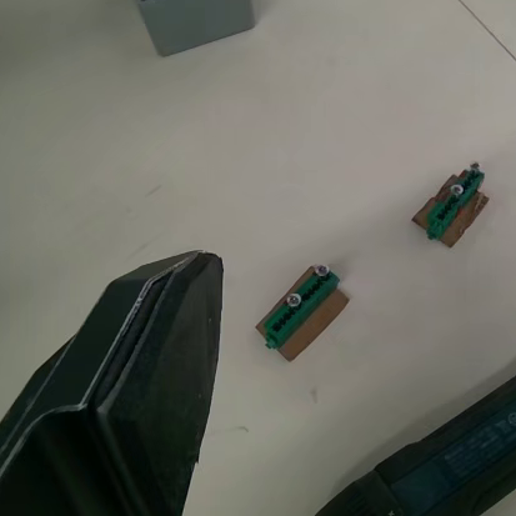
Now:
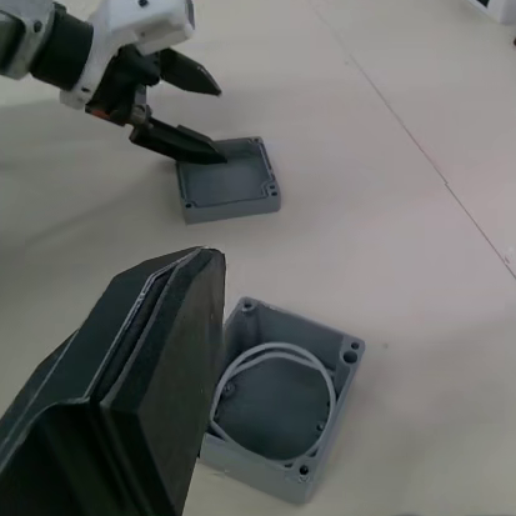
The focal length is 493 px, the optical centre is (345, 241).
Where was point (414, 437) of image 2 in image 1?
[367, 125]
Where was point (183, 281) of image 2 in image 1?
on the gripper
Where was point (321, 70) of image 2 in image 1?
out of view
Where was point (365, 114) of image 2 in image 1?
out of view
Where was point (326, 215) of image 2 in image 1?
out of view
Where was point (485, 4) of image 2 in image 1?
out of view
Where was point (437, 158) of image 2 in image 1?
out of view
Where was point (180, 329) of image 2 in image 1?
on the gripper
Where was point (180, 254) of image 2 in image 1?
on the gripper
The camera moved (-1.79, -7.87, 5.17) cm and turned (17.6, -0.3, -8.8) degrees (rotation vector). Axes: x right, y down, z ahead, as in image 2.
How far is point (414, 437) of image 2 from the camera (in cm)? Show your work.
Same point in image 1: (367, 125)
Lens distortion: small
With the camera's turn undone = (367, 125) rotated by (-17.6, 0.3, 8.8) degrees = (375, 283)
Parallax in y = 283 - 437 = -154 px
Pixels from centre = 283 - 241 = 42 px
Depth = (focal length * move down - pixels from centre * move ahead) / parallax = (493 * (-7.87) - 42 * 5.17) / (-154) = (-3879.91 - 217.14) / (-154) = -4097.05 / (-154) = 26.6 cm
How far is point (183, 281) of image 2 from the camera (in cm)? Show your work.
Same point in image 1: it moves with the camera, so can't triangulate
Depth ≈ 7.6 cm
